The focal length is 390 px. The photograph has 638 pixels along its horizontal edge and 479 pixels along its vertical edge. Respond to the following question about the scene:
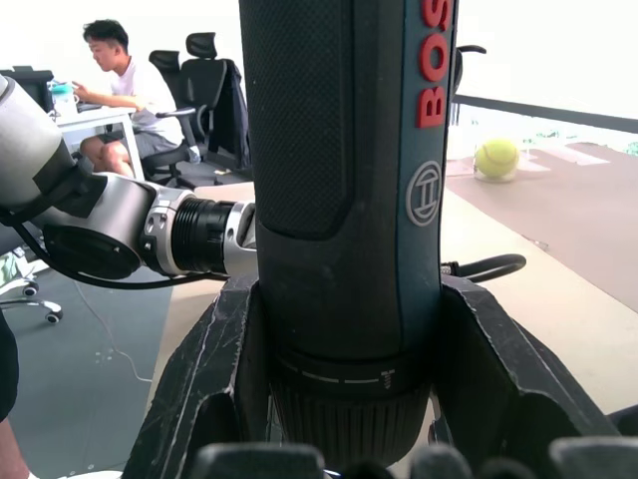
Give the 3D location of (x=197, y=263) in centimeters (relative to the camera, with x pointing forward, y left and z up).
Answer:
(28.8, 9.3, -2.3)

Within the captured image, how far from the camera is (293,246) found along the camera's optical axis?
6.9 centimetres

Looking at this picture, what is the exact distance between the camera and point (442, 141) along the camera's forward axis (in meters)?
0.067

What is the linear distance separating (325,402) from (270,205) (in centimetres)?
4.1

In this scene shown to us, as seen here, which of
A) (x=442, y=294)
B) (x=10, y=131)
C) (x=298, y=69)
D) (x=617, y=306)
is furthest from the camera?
(x=617, y=306)

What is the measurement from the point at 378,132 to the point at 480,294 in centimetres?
3.9

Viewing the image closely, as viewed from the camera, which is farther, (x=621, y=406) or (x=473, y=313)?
(x=621, y=406)

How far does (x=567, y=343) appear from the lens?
29.0 centimetres

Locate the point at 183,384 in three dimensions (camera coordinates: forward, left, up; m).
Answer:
(0.059, 0.021, -0.023)

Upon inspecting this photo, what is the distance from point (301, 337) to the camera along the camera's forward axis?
7.5 cm

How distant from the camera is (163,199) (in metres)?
0.292

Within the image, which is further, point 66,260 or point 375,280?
point 66,260

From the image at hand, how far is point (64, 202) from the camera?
0.859 ft

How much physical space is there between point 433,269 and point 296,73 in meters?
0.043

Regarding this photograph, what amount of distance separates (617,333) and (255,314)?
1.091 ft

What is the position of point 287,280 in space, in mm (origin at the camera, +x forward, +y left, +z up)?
(72, 7, -9)

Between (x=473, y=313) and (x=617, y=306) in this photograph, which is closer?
(x=473, y=313)

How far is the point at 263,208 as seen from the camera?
0.071 meters

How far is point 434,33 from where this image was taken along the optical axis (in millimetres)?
60

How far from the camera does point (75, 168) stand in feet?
0.885

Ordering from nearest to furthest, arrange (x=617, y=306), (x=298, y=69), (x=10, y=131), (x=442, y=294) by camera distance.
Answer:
1. (x=298, y=69)
2. (x=442, y=294)
3. (x=10, y=131)
4. (x=617, y=306)

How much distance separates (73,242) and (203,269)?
3.56 inches
